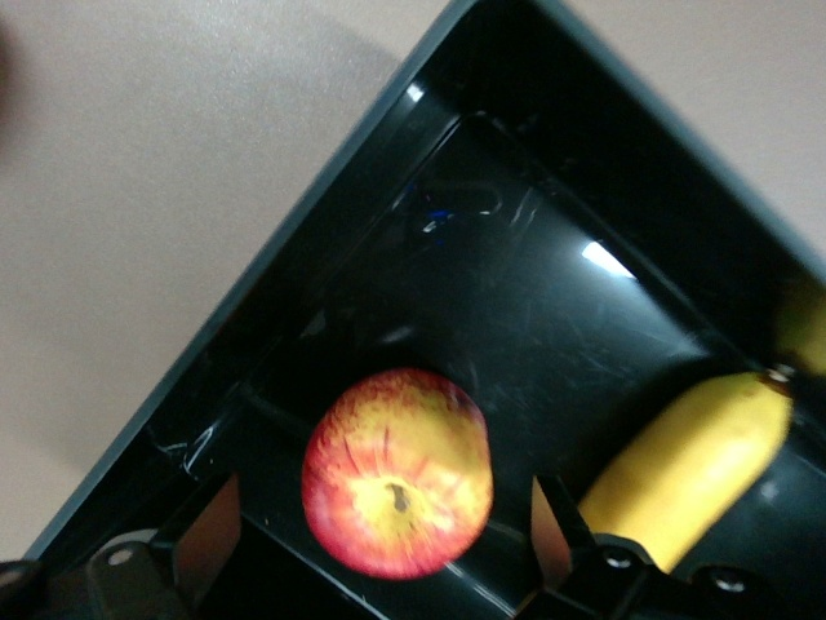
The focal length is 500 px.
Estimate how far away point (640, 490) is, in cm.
20.7
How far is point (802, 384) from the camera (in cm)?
20.0
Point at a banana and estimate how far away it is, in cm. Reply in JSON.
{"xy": [691, 465], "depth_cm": 20.0}
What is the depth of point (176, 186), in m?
0.22
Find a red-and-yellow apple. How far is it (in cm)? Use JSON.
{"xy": [398, 472], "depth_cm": 16.8}
